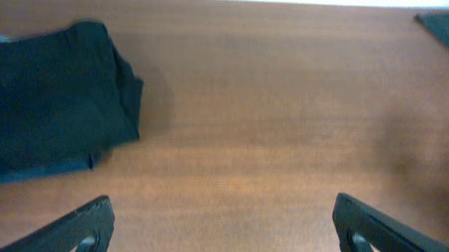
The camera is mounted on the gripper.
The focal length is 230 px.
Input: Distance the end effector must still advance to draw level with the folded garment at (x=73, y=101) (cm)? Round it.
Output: 21 centimetres
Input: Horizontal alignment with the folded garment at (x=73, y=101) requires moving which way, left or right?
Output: left
